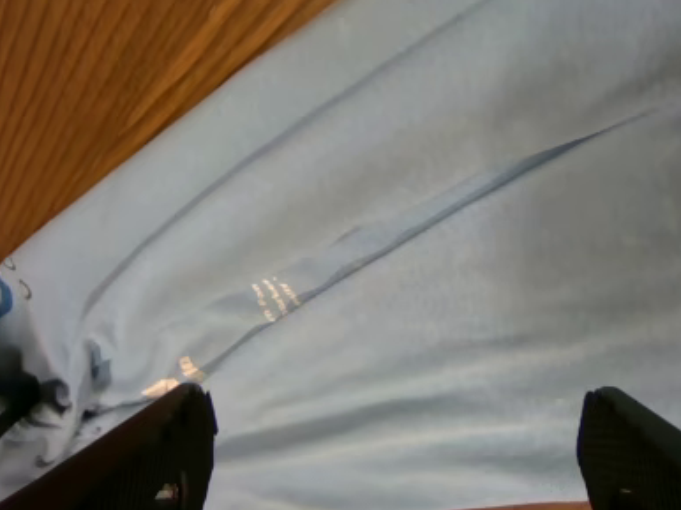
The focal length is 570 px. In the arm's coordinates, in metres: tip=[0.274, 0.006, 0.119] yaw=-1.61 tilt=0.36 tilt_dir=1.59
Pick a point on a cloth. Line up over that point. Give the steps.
Cloth: pixel (579, 173)
Spot straight below the gripper: (524, 159)
Gap right in the image ≈ 0.019 m
Gap up in the image ≈ -0.002 m
Image right, in the arm's axes = (cos(yaw), sin(yaw)) = (cos(-1.61), sin(-1.61)) = (-0.039, -0.999)
Image up, in the arm's axes = (-sin(yaw), cos(yaw)) = (0.999, -0.039)
Move = gap right × image right + gap up × image up = 0.019 × (-0.039, -0.999) + (-0.002) × (0.999, -0.039) = (-0.003, -0.019) m
Target = tip + move = (0.274, 0.006) + (-0.003, -0.019) = (0.271, -0.013) m
Distance to move = √((-0.003)² + (-0.019)²) = 0.019 m
Lined up already (within 0.02 m)? 0.019 < 0.02, so yes
